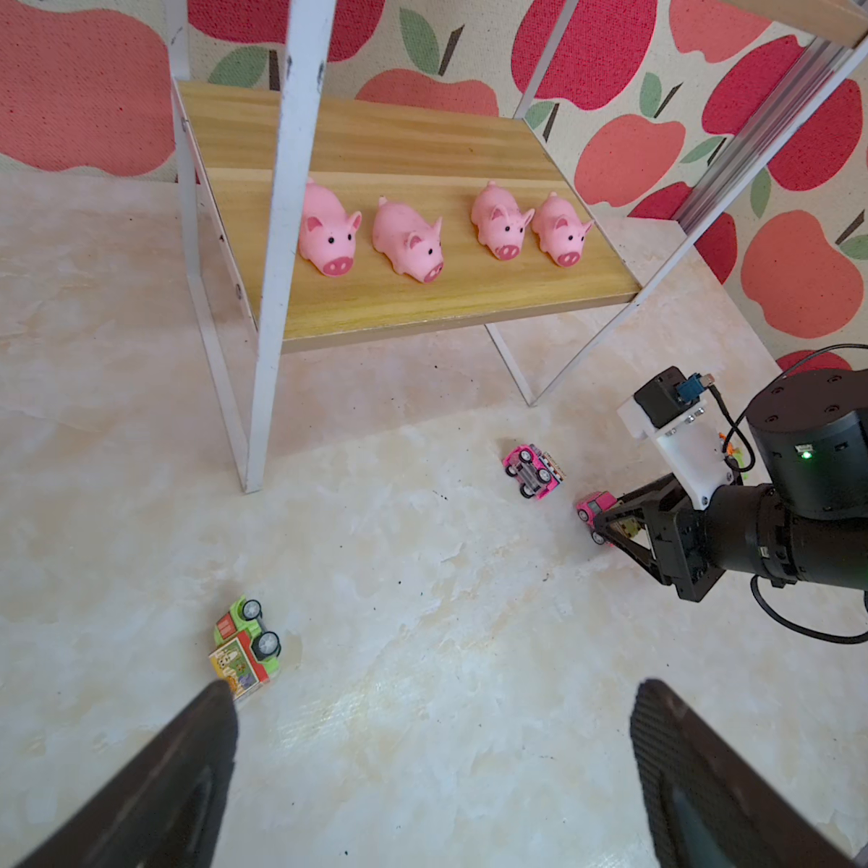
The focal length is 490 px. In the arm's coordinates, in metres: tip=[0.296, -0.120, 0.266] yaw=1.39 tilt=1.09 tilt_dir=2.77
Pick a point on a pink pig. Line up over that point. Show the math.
Pink pig: at (402, 236)
Going straight down, the gripper lands at: (298, 749)
Gap right in the picture ≈ 0.003 m
Gap up in the picture ≈ 0.226 m
Picture right, in the arm's axes = (cos(yaw), sin(yaw)) = (cos(1.39), sin(1.39)) = (0.180, 0.984)
Picture up, in the arm's axes = (-sin(yaw), cos(yaw)) = (-0.984, 0.180)
Move = gap right × picture right + gap up × picture up = 0.003 × (0.180, 0.984) + 0.226 × (-0.984, 0.180) = (-0.222, 0.044) m
Target = tip + move = (0.296, -0.120) + (-0.222, 0.044) = (0.074, -0.076) m
Length of the move = √((-0.222)² + 0.044²) = 0.226 m
Already lined up (within 0.02 m)? 0.226 ≥ 0.02, so no
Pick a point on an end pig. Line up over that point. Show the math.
End pig: at (557, 224)
Going straight down, the gripper lands at: (298, 749)
Gap right in the picture ≈ 0.113 m
Gap up in the picture ≈ 0.285 m
Picture right, in the arm's axes = (cos(yaw), sin(yaw)) = (cos(1.39), sin(1.39)) = (0.180, 0.984)
Picture up, in the arm's axes = (-sin(yaw), cos(yaw)) = (-0.984, 0.180)
Move = gap right × picture right + gap up × picture up = 0.113 × (0.180, 0.984) + 0.285 × (-0.984, 0.180) = (-0.260, 0.162) m
Target = tip + move = (0.296, -0.120) + (-0.260, 0.162) = (0.036, 0.042) m
Length of the move = √((-0.260)² + 0.162²) = 0.306 m
Already lined up (within 0.02 m)? 0.306 ≥ 0.02, so no
